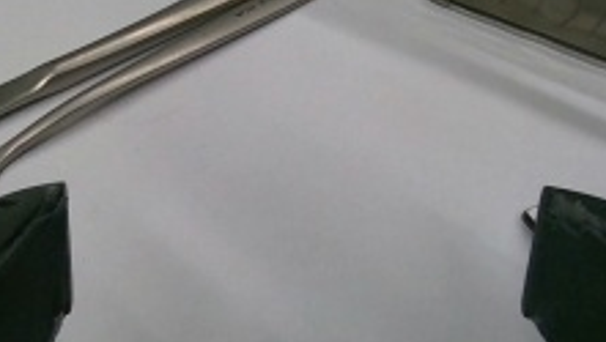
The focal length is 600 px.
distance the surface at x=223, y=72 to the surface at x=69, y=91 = 5.1 cm
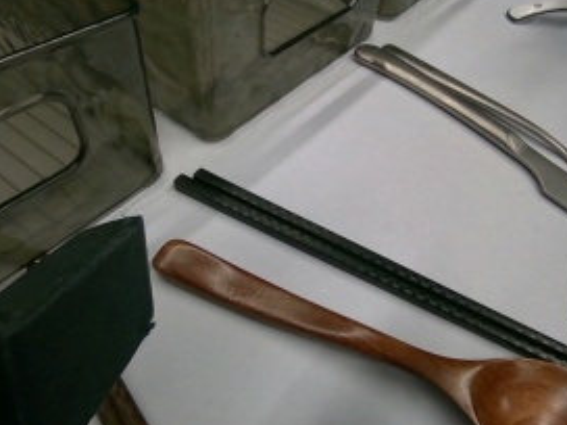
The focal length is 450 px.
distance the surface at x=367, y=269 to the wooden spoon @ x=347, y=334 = 3.3 cm
